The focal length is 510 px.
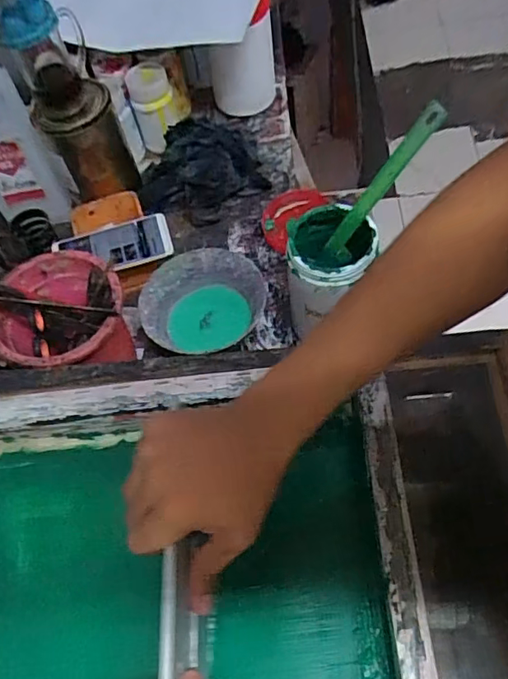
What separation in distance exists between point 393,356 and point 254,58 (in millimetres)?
730

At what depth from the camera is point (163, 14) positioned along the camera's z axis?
1.073m

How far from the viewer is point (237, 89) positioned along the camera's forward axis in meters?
0.966

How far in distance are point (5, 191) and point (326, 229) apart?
0.493 meters

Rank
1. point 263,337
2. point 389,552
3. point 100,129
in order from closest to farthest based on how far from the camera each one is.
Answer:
point 389,552, point 263,337, point 100,129

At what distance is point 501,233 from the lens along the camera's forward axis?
0.324m

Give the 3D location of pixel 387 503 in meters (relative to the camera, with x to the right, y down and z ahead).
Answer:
(0.102, 0.126, 0.365)

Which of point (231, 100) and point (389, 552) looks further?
point (231, 100)

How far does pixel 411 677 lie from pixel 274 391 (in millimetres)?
211

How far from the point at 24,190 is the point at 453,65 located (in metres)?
2.063

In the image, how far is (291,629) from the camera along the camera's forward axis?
13.56 inches

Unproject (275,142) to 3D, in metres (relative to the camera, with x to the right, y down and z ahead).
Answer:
(0.039, -0.291, 0.931)

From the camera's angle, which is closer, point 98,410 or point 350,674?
point 350,674

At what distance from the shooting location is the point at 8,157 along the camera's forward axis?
800 mm

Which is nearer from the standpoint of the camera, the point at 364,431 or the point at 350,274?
the point at 364,431

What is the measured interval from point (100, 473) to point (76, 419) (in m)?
0.050

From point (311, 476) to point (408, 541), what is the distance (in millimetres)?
94

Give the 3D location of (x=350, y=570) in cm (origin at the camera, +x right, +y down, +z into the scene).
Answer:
(7.6, 18.2, 36.5)

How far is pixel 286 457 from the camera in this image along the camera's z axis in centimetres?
32.1

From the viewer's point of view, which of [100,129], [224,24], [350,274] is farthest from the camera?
[224,24]

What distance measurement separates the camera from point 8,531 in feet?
1.365

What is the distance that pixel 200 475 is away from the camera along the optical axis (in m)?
0.309

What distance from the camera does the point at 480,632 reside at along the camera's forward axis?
40.9 centimetres
